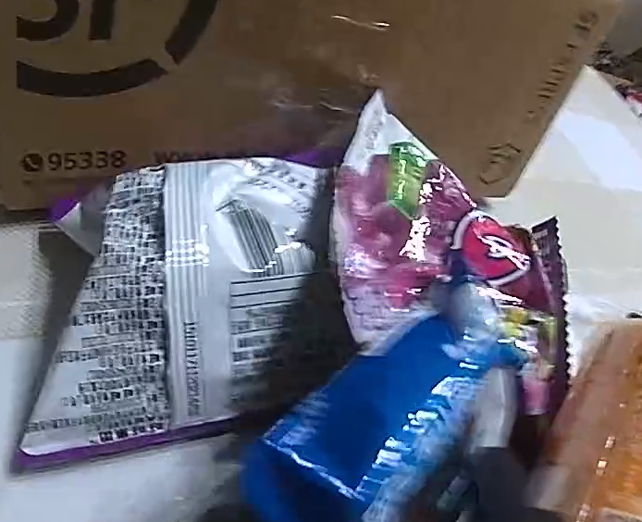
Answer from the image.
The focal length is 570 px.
the spot at (467, 166)–the spot at (489, 441) distance (m): 0.10
shallower of the spot at (489, 441) and the spot at (467, 166): spot at (489, 441)
the spot at (46, 338) depth estimate (m): 0.13
deeper object, the spot at (471, 18) vs the spot at (39, 35): spot at (471, 18)
farther item, the spot at (135, 279) vs the spot at (343, 390): spot at (135, 279)
d(the spot at (46, 338), the spot at (39, 35)) (m): 0.07
